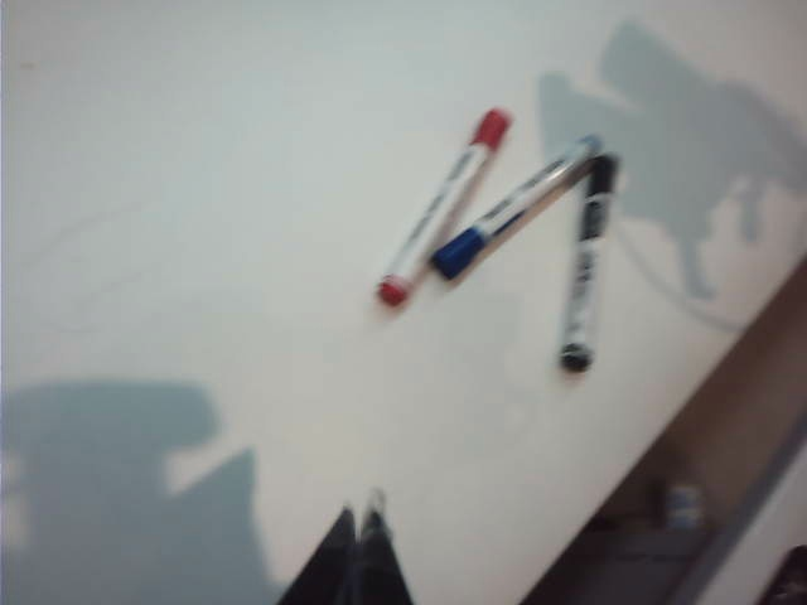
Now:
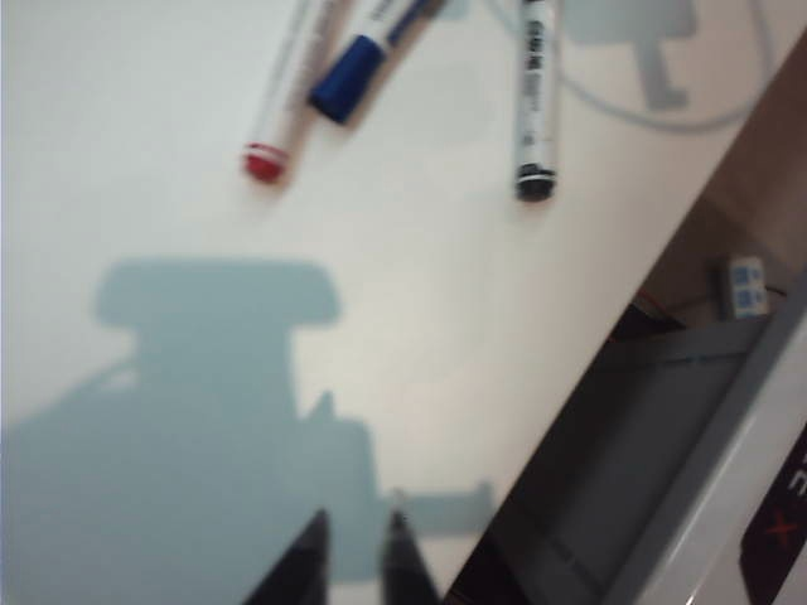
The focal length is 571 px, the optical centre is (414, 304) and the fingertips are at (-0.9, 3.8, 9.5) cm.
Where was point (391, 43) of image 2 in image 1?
[493, 238]
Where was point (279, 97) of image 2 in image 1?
[413, 250]
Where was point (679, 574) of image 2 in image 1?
out of view
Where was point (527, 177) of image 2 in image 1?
[569, 352]
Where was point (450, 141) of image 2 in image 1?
[517, 314]
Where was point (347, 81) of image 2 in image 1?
[461, 254]
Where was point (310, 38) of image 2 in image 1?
[443, 219]
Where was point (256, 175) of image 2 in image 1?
[384, 299]
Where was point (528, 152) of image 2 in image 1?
[573, 335]
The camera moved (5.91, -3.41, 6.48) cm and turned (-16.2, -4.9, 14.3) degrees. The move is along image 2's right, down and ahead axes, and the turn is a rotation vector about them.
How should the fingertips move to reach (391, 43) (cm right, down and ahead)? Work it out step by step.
In image 1: (493, 238)
Lens distortion: small
With the camera's turn undone = (493, 238) rotated by (16.2, 4.9, -14.3) degrees = (510, 37)
Parallax in x = 510 - 391 = 119 px
Pixels from centre = 510 - 414 = 96 px
Depth = (focal length · move right - pixels from centre · move ahead) / parallax = (571 · 5.91 - 96 · 6.48) / 119 = (3374.61 - 622.08) / 119 = 2752.53 / 119 = 23.1 cm
Right of the camera = (x - centre x) · depth / focal length = (391 - 414) · 23.1 / 571 = -0.9 cm
Down from the camera = (y - centre y) · depth / focal length = (43 - 304) · 23.1 / 571 = -10.6 cm
From the fingertips = (right, down, depth) - fingertips = (-0.9, -10.6, 23.1) - (-0.9, 3.8, 9.5) = (0.0, -14.4, 13.6) cm
Is that point where the fingertips would close? no
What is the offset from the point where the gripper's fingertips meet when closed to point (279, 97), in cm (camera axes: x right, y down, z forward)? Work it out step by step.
In image 1: (413, 250)
Lens distortion: small
With the camera's turn undone = (413, 250) rotated by (16.2, 4.9, -14.3) degrees = (428, 75)
Parallax in x = 428 - 279 = 149 px
Pixels from centre = 428 - 414 = 14 px
Depth = (focal length · move right - pixels from centre · move ahead) / parallax = (571 · 5.91 - 14 · 6.48) / 149 = (3374.61 - 90.72) / 149 = 3283.89 / 149 = 22.0 cm
Right of the camera = (x - centre x) · depth / focal length = (279 - 414) · 22.0 / 571 = -5.2 cm
Down from the camera = (y - centre y) · depth / focal length = (97 - 304) · 22.0 / 571 = -8.0 cm
From the fingertips = (right, down, depth) - fingertips = (-5.2, -8.0, 22.0) - (-0.9, 3.8, 9.5) = (-4.3, -11.8, 12.5) cm
Is that point where the fingertips would close? no
